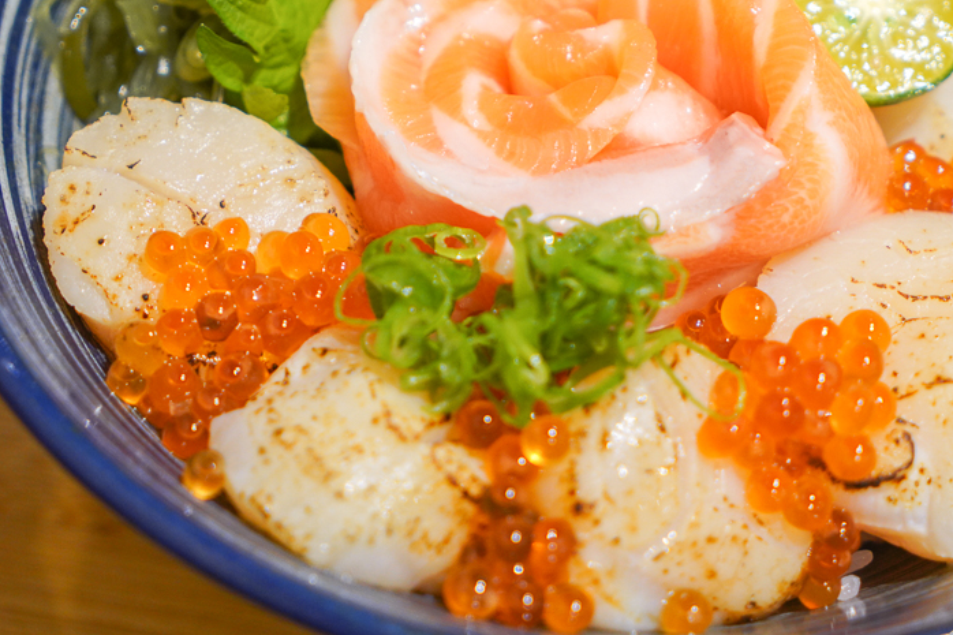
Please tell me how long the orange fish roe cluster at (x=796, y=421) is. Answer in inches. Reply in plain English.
The physical length of the orange fish roe cluster at (x=796, y=421) comes to roughly 1.4 inches.
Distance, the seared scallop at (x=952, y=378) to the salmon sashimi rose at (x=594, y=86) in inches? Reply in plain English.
Measured point to point, the seared scallop at (x=952, y=378) and the salmon sashimi rose at (x=594, y=86) are 2.2 inches apart.
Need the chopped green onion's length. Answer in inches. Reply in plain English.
The true length of the chopped green onion, not its pixel size, is 1.7 inches.
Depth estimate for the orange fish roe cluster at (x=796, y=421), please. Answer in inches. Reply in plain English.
The depth of the orange fish roe cluster at (x=796, y=421) is 6.0 inches.
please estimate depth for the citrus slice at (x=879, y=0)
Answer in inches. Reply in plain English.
The citrus slice at (x=879, y=0) sits 7.8 inches from the camera.
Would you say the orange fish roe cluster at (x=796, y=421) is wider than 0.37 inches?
yes
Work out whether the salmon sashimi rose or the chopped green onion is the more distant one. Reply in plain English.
Of the salmon sashimi rose and the chopped green onion, the more remote from the camera is the salmon sashimi rose.
